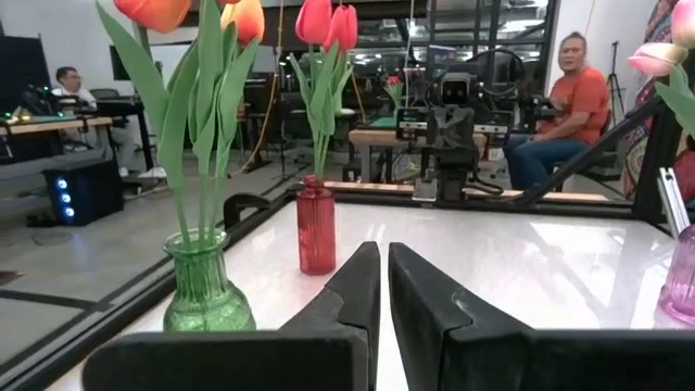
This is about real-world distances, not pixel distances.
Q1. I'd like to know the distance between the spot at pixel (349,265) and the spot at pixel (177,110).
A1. Roughly 174 mm

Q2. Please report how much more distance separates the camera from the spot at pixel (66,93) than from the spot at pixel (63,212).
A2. Roughly 474 mm

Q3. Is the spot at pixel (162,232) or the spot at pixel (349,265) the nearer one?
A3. The spot at pixel (349,265)

